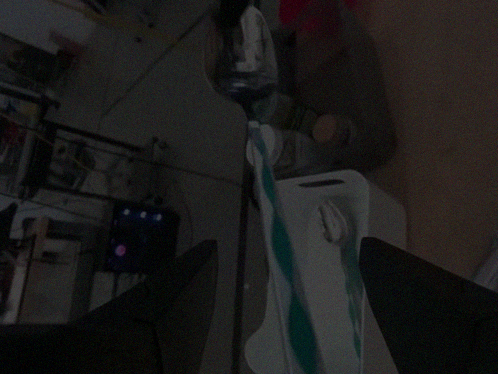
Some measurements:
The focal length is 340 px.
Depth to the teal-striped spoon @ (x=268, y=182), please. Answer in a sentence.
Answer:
Seen from the camera, the teal-striped spoon @ (x=268, y=182) lies at a depth of 14.4 cm.
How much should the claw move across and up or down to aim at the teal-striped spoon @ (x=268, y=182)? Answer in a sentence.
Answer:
The lateral and vertical move bringing the gripper in line with the teal-striped spoon @ (x=268, y=182) is 0.5 cm left and 0.9 cm up.
